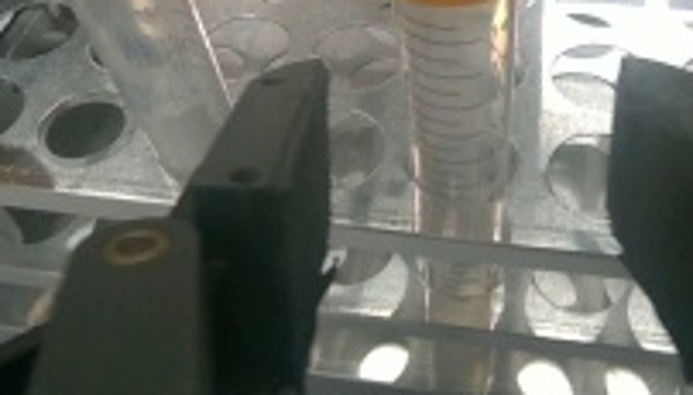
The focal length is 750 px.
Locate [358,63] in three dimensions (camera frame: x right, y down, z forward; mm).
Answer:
(3, -26, 144)

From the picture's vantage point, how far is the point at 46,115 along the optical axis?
14.5cm

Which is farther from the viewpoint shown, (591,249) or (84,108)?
(84,108)

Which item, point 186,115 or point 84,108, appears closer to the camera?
point 186,115

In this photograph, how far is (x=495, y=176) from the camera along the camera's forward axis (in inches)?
4.56

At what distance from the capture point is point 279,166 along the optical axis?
0.079 m

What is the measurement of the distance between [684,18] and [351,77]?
0.226 ft

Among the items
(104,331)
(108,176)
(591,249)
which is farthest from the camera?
(108,176)

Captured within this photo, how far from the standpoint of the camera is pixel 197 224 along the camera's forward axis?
77mm

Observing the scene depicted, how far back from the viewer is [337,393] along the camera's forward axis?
0.602 feet

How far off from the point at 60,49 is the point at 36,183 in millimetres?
33

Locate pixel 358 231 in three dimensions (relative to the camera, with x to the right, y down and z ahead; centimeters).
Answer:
(0.2, 0.5, 12.3)

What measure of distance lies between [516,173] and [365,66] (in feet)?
0.123

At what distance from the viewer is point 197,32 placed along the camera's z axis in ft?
0.379

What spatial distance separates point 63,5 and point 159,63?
0.064m

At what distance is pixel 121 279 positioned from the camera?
7.1 cm

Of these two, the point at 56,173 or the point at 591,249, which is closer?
the point at 591,249

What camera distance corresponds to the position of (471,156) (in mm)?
97

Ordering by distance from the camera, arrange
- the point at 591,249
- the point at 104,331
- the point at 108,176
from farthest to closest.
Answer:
the point at 108,176 > the point at 591,249 > the point at 104,331

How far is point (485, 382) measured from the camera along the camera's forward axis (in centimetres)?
16.4

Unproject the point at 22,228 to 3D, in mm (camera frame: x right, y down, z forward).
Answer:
(-69, 6, 168)
